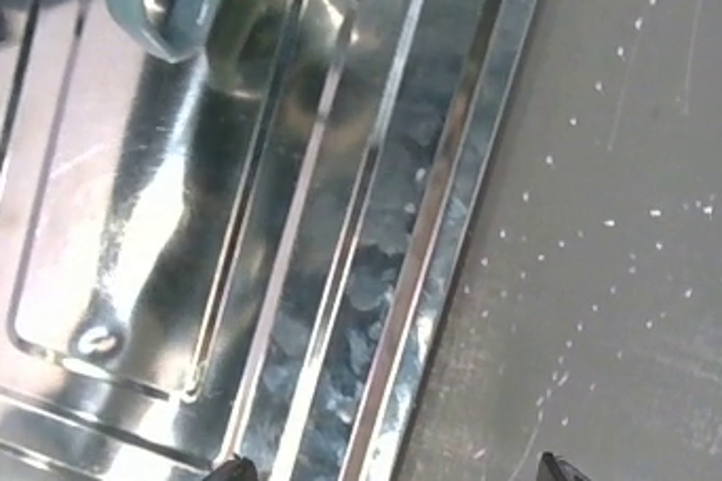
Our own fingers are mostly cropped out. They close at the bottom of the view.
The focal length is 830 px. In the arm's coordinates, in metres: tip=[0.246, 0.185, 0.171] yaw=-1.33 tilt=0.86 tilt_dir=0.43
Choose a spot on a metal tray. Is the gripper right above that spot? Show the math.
Metal tray: at (115, 268)
Where the gripper would land: (492, 408)
Gap right in the image ≈ -0.150 m
Gap up in the image ≈ 0.051 m
Image right, in the arm's axes = (cos(yaw), sin(yaw)) = (cos(-1.33), sin(-1.33)) = (0.238, -0.971)
Image up, in the arm's axes = (-sin(yaw), cos(yaw)) = (0.971, 0.238)
Move = gap right · image right + gap up · image up = -0.150 · (0.238, -0.971) + 0.051 · (0.971, 0.238) = (0.014, 0.158) m
Target = tip + move = (0.246, 0.185) + (0.014, 0.158) = (0.260, 0.343) m
Distance to move = √(0.014² + 0.158²) = 0.159 m
Lined up (within 0.02 m)? 0.159 ≥ 0.02, so no
